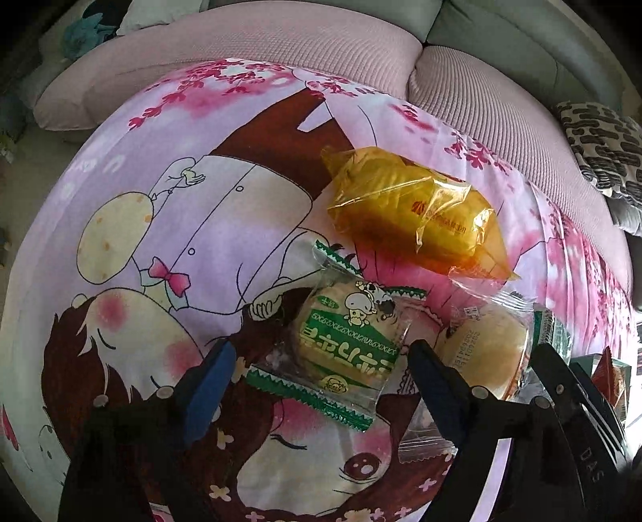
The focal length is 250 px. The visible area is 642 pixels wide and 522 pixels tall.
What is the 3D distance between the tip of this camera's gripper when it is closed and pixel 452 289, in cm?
8.7

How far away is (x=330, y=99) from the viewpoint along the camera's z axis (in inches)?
6.79

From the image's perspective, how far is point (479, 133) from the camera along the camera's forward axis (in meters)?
0.222

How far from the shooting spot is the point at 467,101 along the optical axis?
238mm

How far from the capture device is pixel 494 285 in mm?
103

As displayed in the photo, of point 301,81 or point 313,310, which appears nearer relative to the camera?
point 313,310

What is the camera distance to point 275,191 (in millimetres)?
131

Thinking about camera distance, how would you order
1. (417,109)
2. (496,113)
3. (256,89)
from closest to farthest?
(256,89) < (417,109) < (496,113)

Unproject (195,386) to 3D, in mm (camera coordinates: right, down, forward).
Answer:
(-41, 37, 69)

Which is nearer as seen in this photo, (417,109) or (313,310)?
(313,310)

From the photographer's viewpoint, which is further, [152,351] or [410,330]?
[410,330]

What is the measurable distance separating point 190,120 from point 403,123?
17.8 cm

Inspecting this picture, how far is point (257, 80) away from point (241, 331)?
22.3cm

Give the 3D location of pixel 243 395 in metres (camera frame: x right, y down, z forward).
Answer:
(-0.037, 0.059, 0.107)

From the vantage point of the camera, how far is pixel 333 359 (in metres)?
0.100

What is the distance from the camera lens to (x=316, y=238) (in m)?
0.127

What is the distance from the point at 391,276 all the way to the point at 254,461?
0.411ft

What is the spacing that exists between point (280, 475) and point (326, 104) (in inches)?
10.16

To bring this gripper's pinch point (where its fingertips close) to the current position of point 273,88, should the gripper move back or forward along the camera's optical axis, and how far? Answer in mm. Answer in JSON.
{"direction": "forward", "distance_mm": 40}

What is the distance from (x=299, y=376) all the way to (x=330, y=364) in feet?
0.053

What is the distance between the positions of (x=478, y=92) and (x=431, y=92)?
9.9 cm

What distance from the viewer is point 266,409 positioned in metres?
0.107

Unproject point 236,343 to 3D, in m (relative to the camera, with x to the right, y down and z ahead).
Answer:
(-0.040, 0.032, 0.112)

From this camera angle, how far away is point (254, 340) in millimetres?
114

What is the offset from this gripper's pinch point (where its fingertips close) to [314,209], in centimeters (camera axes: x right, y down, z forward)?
(-0.3, -7.1, 0.0)

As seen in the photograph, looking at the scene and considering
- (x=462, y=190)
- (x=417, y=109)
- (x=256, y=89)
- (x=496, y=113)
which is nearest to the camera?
(x=462, y=190)

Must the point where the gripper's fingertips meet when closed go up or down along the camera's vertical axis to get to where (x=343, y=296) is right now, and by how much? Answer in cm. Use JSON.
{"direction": "up", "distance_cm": 2.6}
